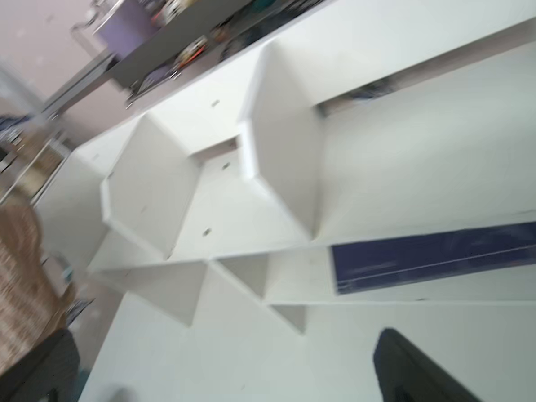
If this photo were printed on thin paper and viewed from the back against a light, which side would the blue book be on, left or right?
left
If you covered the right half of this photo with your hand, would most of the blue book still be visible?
no
